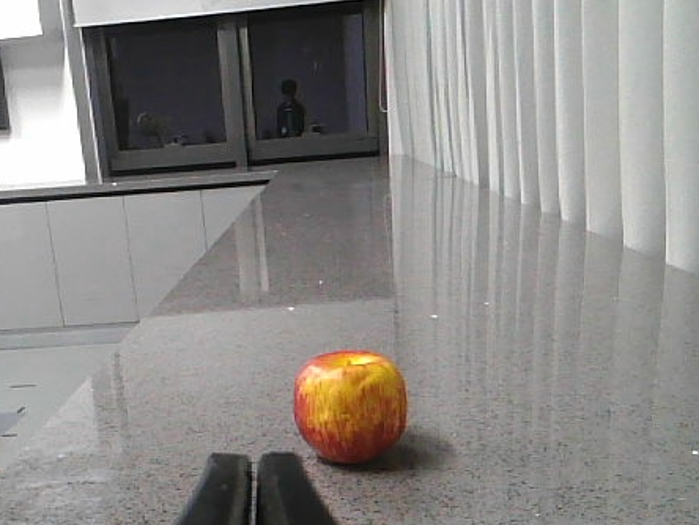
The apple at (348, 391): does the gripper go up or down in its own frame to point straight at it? Down.
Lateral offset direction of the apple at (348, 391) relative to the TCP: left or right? Right.
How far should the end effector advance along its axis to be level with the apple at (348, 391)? About 12.5 in.
